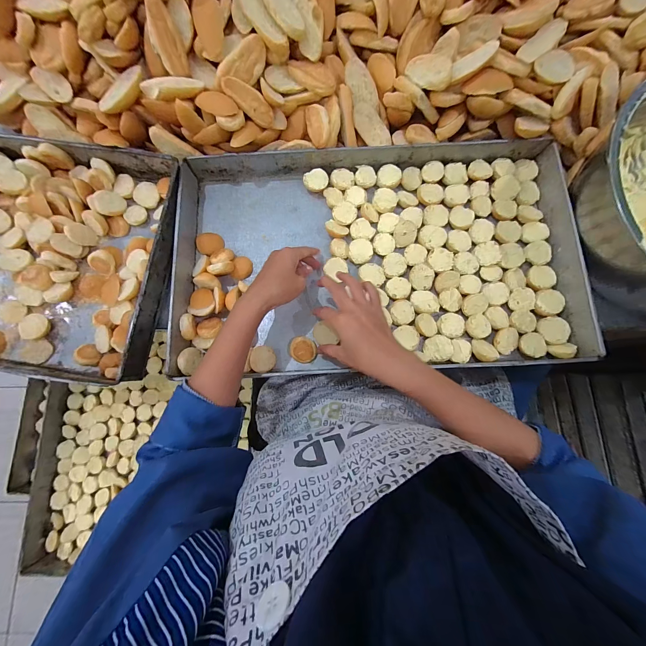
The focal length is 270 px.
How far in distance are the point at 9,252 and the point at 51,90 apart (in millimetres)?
267

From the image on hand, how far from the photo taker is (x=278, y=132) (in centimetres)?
45.7

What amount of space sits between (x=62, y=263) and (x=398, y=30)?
25.72 inches

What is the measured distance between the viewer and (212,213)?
48.6 cm

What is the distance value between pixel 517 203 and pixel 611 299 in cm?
20.8

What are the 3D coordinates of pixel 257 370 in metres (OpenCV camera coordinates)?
(-0.100, 0.072, 0.418)

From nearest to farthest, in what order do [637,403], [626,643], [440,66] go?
[626,643], [440,66], [637,403]

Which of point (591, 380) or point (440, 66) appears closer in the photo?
point (440, 66)

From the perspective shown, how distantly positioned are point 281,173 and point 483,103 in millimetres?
334

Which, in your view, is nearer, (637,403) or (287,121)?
(287,121)

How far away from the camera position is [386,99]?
1.372 feet

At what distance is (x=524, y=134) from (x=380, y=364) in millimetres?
438

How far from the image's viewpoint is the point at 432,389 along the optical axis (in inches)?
12.18

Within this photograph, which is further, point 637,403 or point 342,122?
point 637,403

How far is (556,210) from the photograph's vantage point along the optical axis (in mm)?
439

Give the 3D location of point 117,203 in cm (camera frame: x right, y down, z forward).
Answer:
(-35.2, -20.5, 46.5)

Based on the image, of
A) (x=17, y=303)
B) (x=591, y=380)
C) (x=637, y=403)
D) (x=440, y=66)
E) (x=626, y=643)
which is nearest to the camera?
(x=626, y=643)

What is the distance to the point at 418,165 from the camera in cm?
47.4

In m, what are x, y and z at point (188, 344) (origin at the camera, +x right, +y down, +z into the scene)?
(-0.214, 0.034, 0.433)

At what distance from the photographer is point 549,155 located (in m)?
0.447

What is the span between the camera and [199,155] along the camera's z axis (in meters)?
0.453

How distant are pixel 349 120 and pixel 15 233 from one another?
0.580 meters

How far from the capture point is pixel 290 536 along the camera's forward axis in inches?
7.07
